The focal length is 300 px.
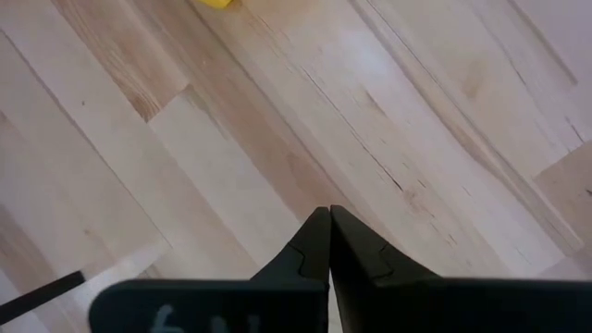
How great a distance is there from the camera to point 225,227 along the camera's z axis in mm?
211

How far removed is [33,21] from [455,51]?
29.3 cm

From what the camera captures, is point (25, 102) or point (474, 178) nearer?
point (474, 178)

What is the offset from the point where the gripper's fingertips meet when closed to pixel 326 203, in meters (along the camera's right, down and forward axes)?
(0.007, 0.004, 0.091)

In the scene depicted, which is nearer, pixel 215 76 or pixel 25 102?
pixel 215 76

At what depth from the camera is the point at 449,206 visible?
190 mm

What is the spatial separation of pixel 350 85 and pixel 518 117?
10.3cm

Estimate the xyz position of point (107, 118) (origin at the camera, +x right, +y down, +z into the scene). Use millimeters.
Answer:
(-139, -36, 216)

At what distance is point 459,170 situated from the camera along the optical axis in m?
0.19

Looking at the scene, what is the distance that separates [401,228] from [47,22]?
11.38 inches

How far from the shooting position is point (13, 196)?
0.23 metres

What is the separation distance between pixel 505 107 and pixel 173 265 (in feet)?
0.81

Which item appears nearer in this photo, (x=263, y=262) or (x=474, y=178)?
(x=474, y=178)

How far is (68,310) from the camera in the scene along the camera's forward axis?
23.6cm

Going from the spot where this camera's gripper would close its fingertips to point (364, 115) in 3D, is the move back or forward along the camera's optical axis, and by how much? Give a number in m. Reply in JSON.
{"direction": "forward", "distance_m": 0.082}

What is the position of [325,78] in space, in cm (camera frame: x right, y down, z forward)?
(1.6, -5.8, 19.3)

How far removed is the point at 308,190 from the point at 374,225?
0.160 feet

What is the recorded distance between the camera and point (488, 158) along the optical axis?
0.18 metres

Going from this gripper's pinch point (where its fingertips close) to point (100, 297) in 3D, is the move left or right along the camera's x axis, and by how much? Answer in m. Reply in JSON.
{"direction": "left", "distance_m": 0.033}

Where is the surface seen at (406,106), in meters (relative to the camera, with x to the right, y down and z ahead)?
(0.067, -0.039, 0.188)

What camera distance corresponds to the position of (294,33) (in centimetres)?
19.3

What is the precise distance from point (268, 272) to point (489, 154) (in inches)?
6.95

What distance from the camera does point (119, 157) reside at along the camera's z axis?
217mm

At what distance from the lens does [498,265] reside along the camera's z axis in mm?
189

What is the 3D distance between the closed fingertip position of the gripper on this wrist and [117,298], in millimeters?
82
